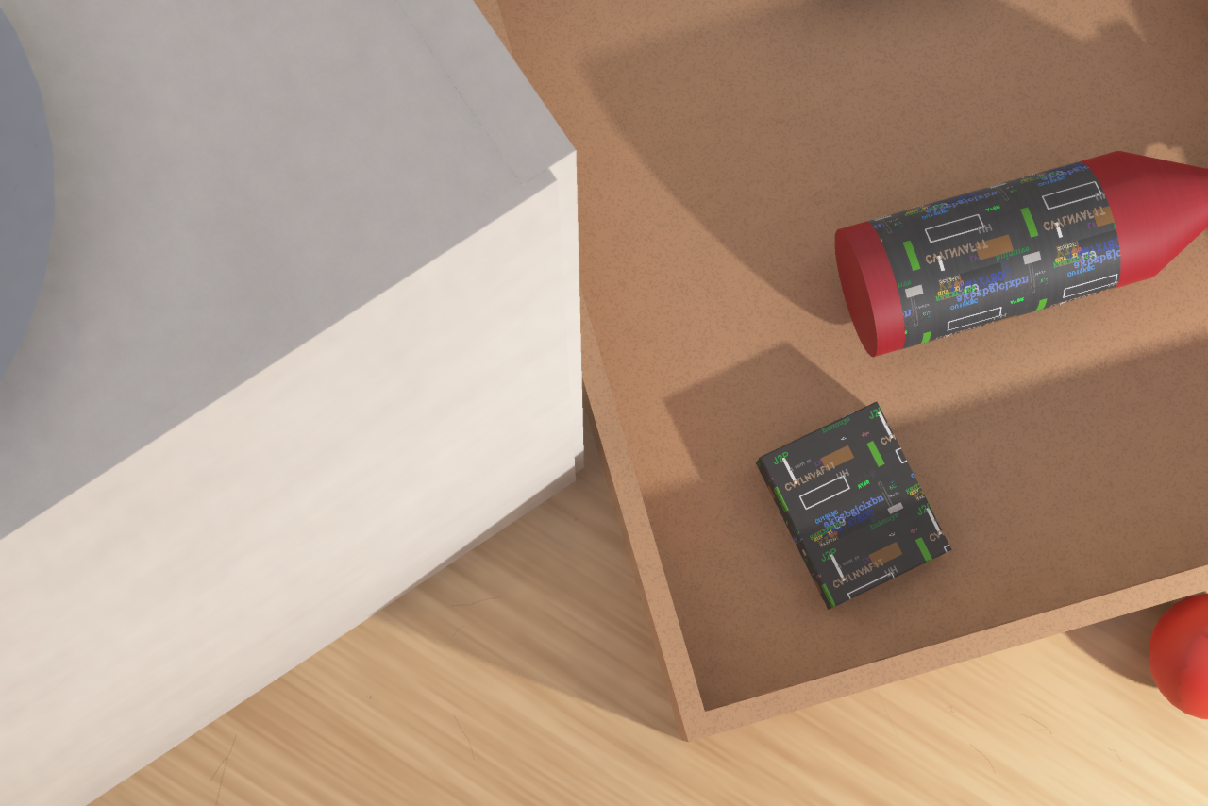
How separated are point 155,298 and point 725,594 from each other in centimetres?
63.4

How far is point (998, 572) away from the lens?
3.522 feet

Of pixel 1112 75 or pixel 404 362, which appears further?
pixel 1112 75

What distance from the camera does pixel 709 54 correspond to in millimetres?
1116

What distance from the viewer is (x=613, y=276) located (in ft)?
3.598

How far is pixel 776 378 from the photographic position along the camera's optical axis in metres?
1.089

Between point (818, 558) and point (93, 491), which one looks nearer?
point (93, 491)

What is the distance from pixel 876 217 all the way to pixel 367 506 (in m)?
0.455

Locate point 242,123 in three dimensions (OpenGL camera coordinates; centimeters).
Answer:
(-8.6, 6.6, -47.9)

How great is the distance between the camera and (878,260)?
102.9cm

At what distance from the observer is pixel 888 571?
1.047 meters

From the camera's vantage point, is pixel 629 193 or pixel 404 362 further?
pixel 629 193

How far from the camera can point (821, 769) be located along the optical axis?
1.060 m

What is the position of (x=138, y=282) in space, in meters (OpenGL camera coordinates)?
(-0.109, 0.028, -0.473)

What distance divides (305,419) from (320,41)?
110 mm

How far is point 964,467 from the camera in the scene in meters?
1.082

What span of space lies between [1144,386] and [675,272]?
25.9cm
